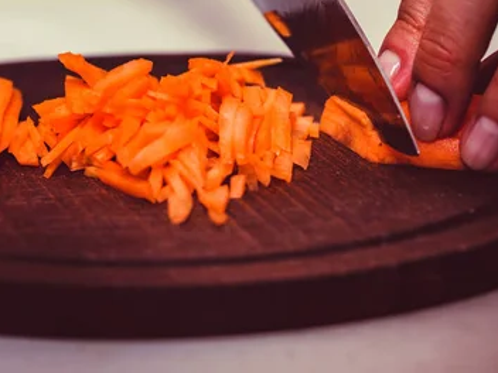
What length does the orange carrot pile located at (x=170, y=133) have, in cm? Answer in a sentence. The estimate for the length of the orange carrot pile located at (x=170, y=133) is 11.2 centimetres.
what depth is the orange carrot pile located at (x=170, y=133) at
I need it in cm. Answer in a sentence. The orange carrot pile located at (x=170, y=133) is at a depth of 58.8 centimetres.
